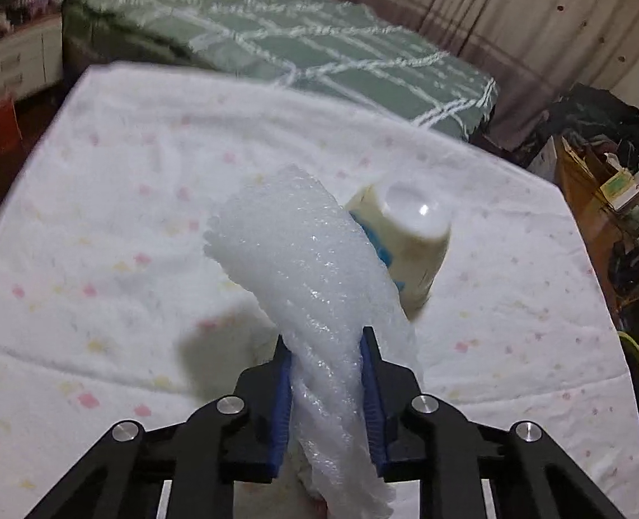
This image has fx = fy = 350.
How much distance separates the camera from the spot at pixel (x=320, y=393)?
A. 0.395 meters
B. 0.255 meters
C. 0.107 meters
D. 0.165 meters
C
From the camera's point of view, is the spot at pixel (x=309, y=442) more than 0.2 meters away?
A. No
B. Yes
A
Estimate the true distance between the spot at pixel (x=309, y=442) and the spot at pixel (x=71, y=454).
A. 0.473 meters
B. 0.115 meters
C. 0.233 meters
B
